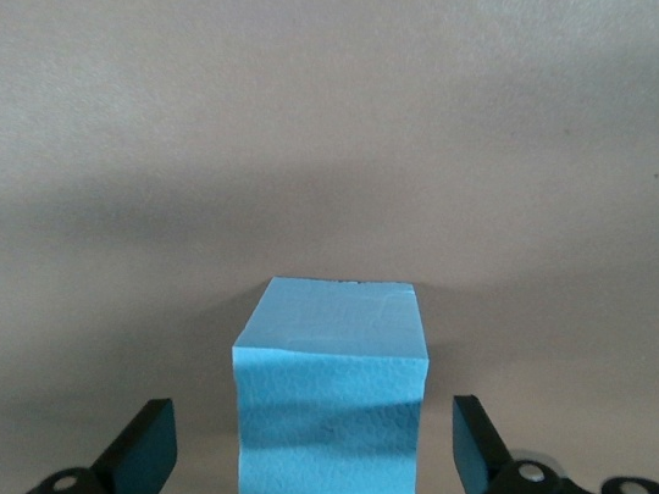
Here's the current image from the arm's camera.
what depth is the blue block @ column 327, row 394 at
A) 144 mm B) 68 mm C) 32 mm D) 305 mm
A)
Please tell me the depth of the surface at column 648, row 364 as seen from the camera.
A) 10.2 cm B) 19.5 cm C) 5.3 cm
B)
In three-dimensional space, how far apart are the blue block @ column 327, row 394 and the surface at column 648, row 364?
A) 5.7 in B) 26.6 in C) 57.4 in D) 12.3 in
A)
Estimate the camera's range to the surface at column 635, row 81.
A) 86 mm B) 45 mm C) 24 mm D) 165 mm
D)
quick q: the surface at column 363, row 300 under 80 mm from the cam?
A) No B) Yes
A)
